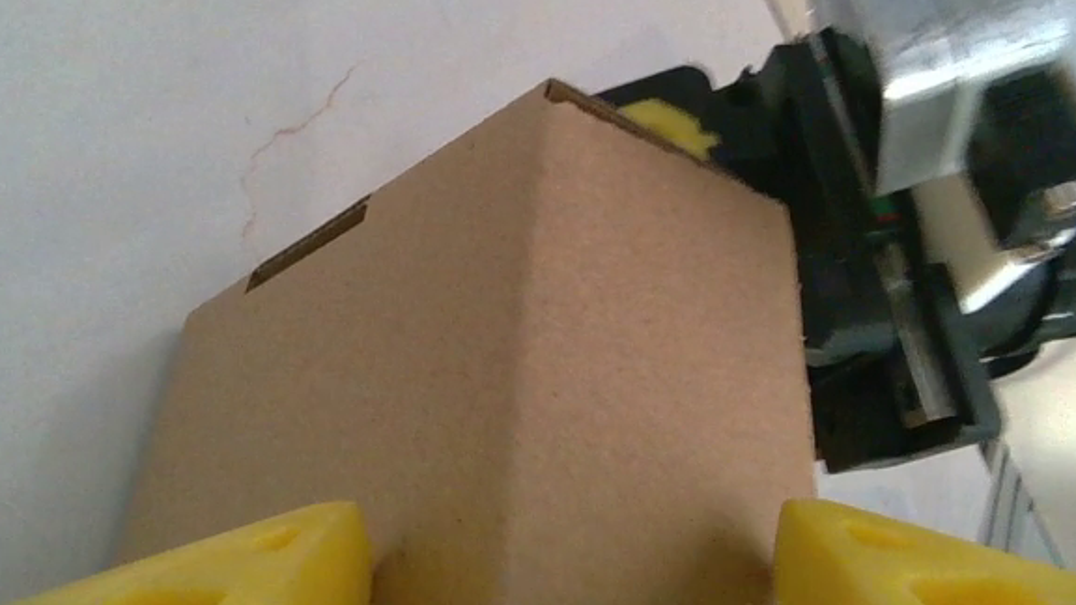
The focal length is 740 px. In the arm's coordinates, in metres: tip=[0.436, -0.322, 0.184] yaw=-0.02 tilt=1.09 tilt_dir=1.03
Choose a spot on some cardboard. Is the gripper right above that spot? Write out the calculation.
Cardboard: at (531, 353)
Where the gripper would land: (571, 537)
Gap right in the image ≈ -0.009 m
Gap up in the image ≈ 0.022 m
Image right, in the arm's axes = (cos(yaw), sin(yaw)) = (cos(-0.02), sin(-0.02)) = (1.000, -0.020)
Image up, in the arm's axes = (-sin(yaw), cos(yaw)) = (0.020, 1.000)
Move = gap right * image right + gap up * image up = -0.009 * (1.000, -0.020) + 0.022 * (0.020, 1.000) = (-0.009, 0.022) m
Target = tip + move = (0.436, -0.322) + (-0.009, 0.022) = (0.427, -0.300) m
Length of the move = sqrt((-0.009)^2 + 0.022^2) = 0.024 m
Lined up (within 0.02 m)? 0.024 >= 0.02, so no
